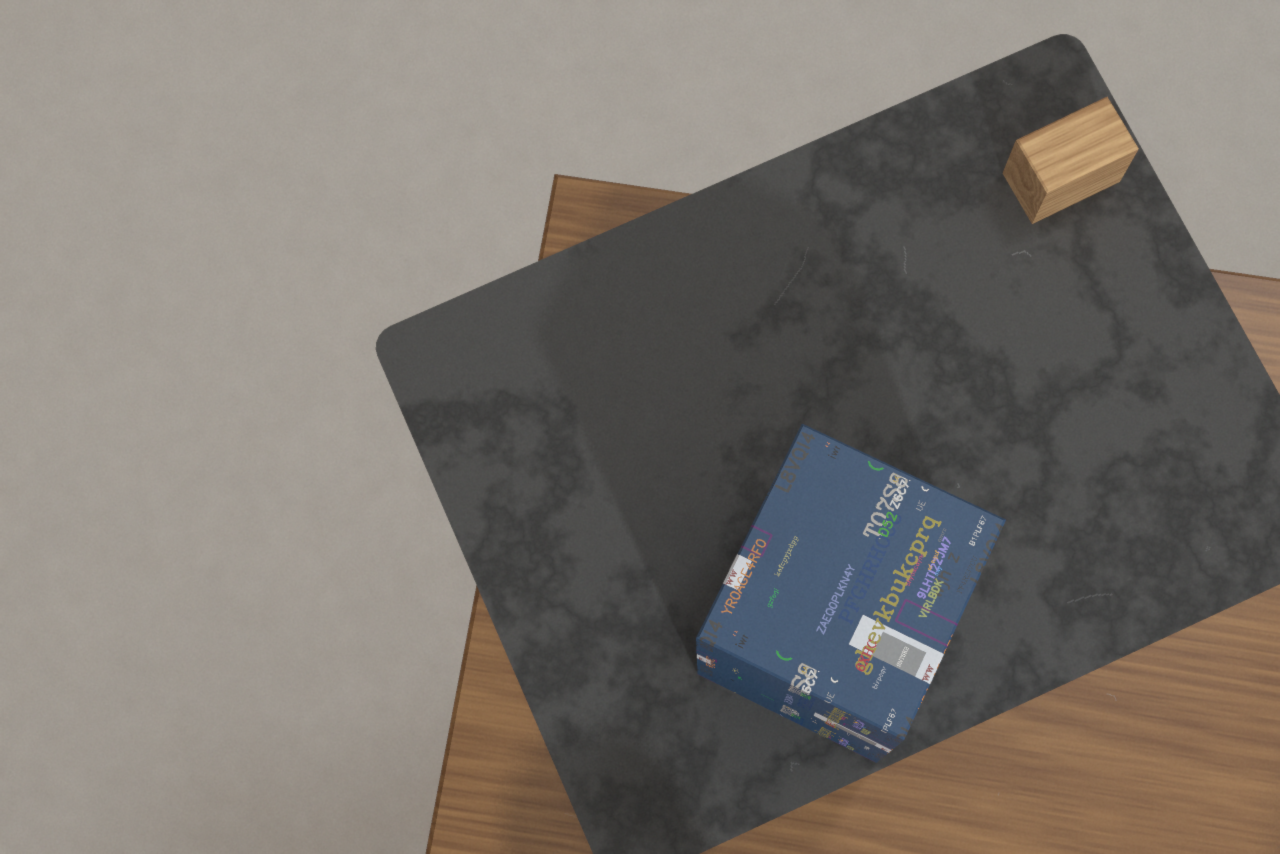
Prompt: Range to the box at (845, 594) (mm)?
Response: 594 millimetres.

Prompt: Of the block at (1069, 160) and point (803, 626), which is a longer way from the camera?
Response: The block at (1069, 160).

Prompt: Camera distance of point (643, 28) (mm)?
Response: 1556 millimetres.

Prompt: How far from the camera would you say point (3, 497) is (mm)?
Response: 1477 millimetres.

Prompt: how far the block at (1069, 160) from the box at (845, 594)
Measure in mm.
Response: 204 millimetres.

